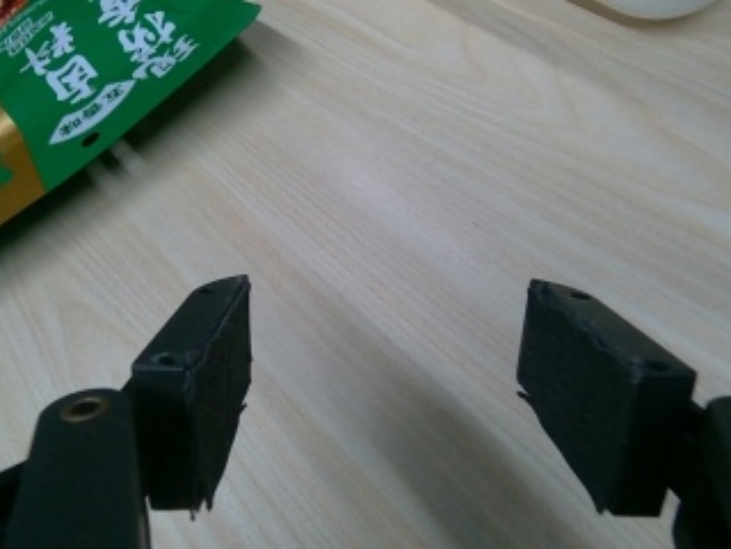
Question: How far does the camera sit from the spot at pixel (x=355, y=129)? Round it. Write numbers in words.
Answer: seven inches

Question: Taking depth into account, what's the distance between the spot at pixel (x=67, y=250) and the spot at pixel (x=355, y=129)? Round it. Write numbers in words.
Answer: five inches

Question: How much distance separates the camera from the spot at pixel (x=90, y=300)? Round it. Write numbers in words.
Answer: seven inches

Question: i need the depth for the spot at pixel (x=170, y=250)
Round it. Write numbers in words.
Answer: seven inches

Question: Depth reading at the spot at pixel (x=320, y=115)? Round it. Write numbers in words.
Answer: seven inches

